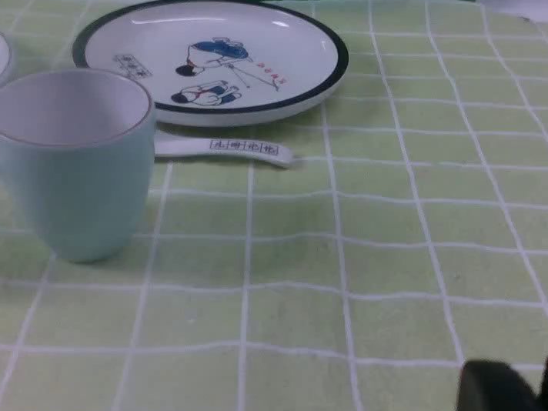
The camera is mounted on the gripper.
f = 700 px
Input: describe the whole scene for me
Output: A tabletop is covered with a light green cloth with a white grid pattern. A pale blue-green cup stands on the left, with a white spoon that has dark markings on its handle and a dark-rimmed white plate with painted figures behind it. The right side of the table is mostly clear, apart from a dark blurry shape at the bottom right corner.
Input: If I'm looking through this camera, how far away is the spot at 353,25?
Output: approximately 0.587 metres
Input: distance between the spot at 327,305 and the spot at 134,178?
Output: approximately 0.104 metres
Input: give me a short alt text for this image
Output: A pale cup, a white spoon and an illustrated plate on a green checked tablecloth.
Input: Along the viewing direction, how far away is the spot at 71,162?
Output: approximately 0.282 metres
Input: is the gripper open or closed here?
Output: can't tell from this view
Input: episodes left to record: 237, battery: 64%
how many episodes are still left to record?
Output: 237 episodes
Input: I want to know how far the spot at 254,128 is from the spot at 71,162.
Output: approximately 0.175 metres
